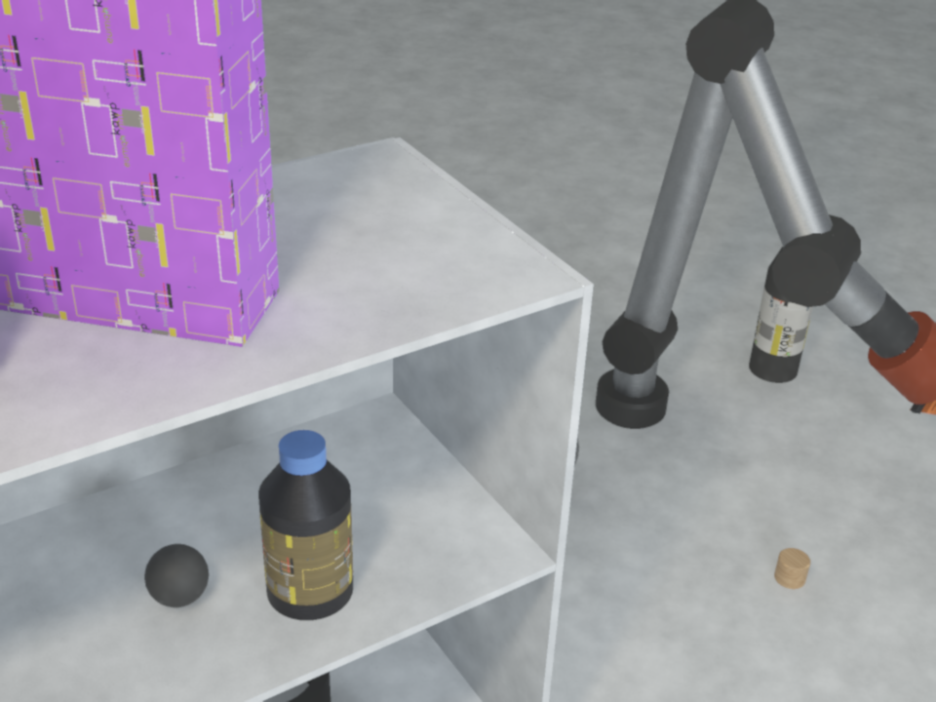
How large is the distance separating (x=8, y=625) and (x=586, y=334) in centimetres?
43.1

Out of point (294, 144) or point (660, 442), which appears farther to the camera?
point (294, 144)

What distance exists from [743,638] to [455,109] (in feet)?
4.05

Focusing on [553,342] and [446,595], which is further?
[446,595]

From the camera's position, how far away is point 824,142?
6.814 feet

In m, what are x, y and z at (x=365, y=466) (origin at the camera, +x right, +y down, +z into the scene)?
(-0.081, 0.091, 0.970)

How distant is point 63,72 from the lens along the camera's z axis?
61.5 cm

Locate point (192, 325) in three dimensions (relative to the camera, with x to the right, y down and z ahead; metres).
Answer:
(-0.154, -0.014, 0.687)

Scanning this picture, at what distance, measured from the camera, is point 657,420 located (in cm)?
141.4

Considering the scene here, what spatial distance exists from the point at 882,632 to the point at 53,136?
2.924ft

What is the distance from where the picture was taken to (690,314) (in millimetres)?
1619

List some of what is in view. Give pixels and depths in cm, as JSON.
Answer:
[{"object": "cylinder", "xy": [792, 568], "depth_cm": 119.5}]

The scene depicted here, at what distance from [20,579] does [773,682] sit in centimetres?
65.7

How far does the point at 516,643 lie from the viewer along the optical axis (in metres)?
0.98

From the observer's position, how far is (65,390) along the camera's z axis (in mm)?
651

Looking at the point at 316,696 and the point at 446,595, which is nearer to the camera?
the point at 446,595

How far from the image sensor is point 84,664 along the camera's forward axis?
0.80 metres

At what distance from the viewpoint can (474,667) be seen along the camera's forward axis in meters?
1.07
